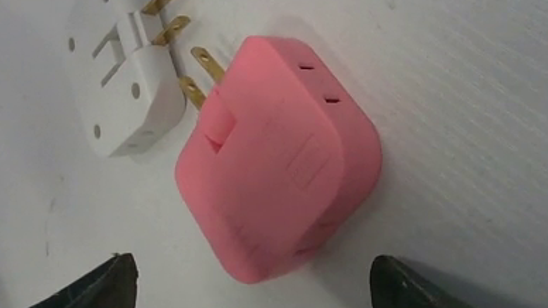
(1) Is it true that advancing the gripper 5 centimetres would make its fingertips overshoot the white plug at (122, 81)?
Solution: No
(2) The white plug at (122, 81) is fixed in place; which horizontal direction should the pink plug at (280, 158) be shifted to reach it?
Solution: Left
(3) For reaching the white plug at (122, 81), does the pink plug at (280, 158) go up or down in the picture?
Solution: Up
